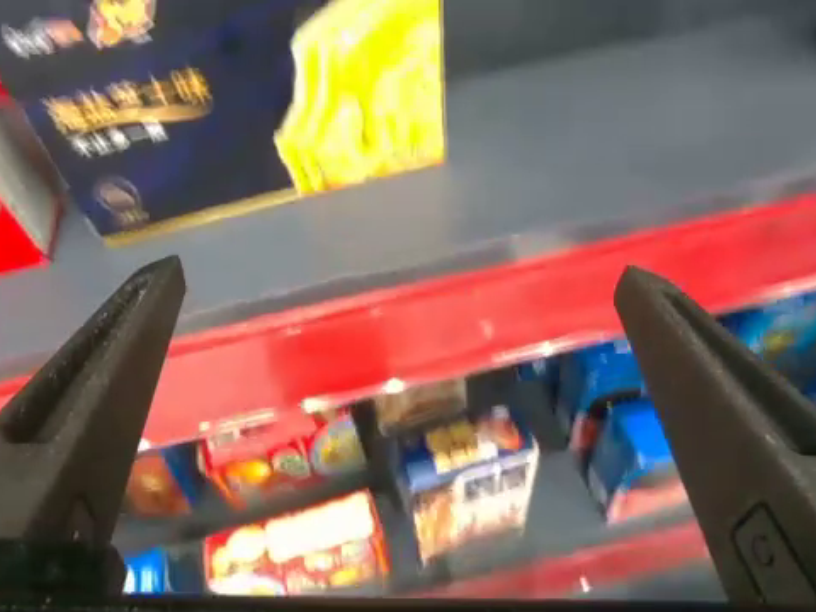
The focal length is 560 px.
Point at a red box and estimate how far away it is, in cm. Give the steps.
Position in the image: (311, 551)
Endpoints: (208, 583), (381, 531)
Apparent span = sqrt((381 - 208)**2 + (583 - 531)**2) = 181 px
True span ~ 14.7 cm
Distance from the camera = focal length * true span / apparent span = 560 * 14.7 / 181 = 45.5 cm
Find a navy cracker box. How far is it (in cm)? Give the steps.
Position in the image: (216, 107)
Endpoints: (29, 121), (442, 121)
Apparent span = 442 - 29 = 413 px
True span ~ 16.4 cm
Distance from the camera = focal length * true span / apparent span = 560 * 16.4 / 413 = 22.2 cm
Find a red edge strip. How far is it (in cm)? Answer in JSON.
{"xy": [470, 322], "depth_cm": 21.9}
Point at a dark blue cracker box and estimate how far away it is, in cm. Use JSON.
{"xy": [633, 478], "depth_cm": 46.3}
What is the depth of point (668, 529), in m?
0.502
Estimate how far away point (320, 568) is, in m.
0.475
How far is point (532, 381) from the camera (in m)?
0.615
